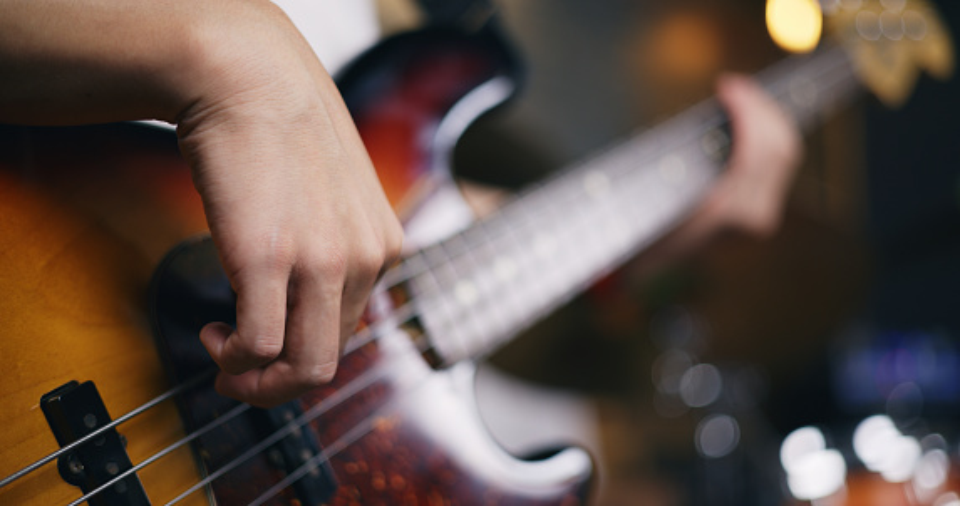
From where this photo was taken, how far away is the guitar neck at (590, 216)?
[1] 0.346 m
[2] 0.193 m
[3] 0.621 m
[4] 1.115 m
3
